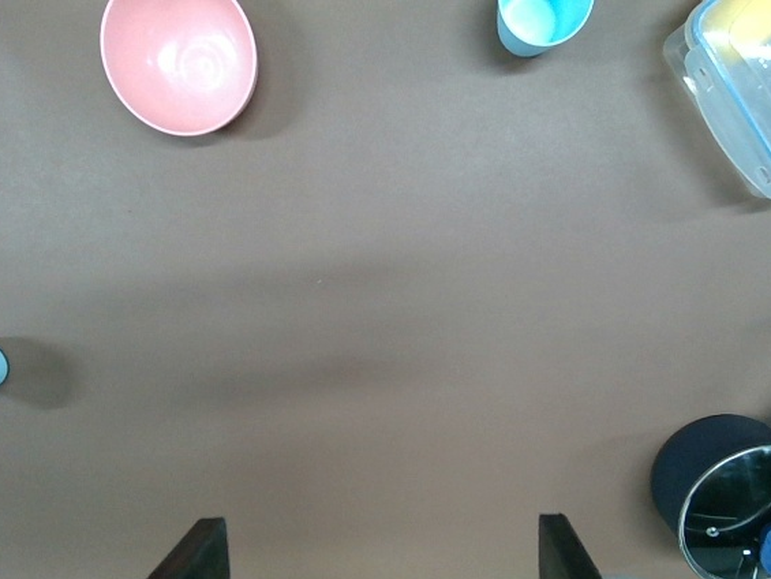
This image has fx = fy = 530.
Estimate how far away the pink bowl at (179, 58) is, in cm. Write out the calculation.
Real span ≈ 13.1 cm
Opposite edges: (105, 68), (255, 68)
Span in the image = 255 - 105 = 150 px
Distance = focal length · real span / span in the image = 530 · 13.1 / 150 = 46.3 cm
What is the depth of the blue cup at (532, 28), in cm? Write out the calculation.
Real span ≈ 7.0 cm
Opposite edges: (498, 28), (580, 28)
Span in the image = 580 - 498 = 82 px
Distance = focal length · real span / span in the image = 530 · 7.0 / 82 = 45.2 cm
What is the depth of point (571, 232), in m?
0.544
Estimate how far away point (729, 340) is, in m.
0.571
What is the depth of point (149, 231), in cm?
55.0
